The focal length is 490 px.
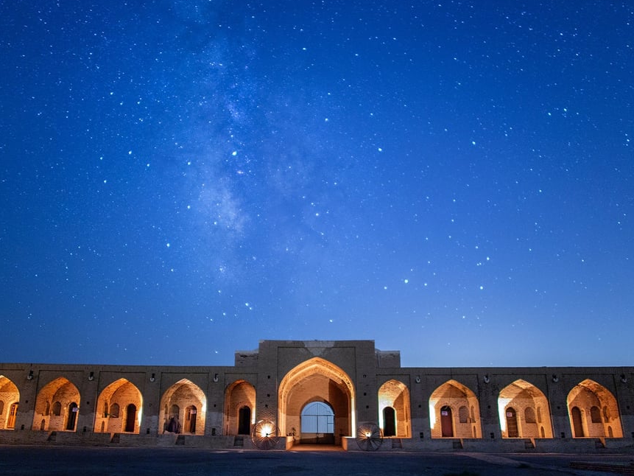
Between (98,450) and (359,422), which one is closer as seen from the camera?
(98,450)

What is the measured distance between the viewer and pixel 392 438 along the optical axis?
30.4m

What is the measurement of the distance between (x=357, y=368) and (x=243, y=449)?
8880 millimetres

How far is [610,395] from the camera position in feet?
106

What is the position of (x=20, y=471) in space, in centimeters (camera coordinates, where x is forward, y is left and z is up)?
(1195, 736, -581)

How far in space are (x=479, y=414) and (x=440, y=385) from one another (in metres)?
2.89

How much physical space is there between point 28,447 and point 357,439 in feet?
58.7

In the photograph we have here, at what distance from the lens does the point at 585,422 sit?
1409 inches

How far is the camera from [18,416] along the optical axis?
3122 centimetres

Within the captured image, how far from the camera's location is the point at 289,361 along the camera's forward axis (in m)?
32.8

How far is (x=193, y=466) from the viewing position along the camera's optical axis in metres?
15.3

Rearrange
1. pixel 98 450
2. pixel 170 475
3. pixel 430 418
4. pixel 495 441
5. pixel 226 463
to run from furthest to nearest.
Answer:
pixel 430 418, pixel 495 441, pixel 98 450, pixel 226 463, pixel 170 475

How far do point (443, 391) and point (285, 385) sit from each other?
11.7 m

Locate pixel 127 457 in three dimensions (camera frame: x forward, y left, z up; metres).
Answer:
(18.89, 7.43, -8.59)

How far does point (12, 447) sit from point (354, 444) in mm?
18397

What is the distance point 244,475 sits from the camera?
1270 cm

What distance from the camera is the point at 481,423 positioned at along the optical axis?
30.9 meters

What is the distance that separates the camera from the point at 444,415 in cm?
3627

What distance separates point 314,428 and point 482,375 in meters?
14.8

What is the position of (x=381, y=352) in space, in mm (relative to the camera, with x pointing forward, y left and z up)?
(36649, -4762, -8612)

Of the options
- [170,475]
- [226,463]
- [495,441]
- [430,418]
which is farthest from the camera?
[430,418]

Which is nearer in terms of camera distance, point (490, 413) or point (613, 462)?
point (613, 462)
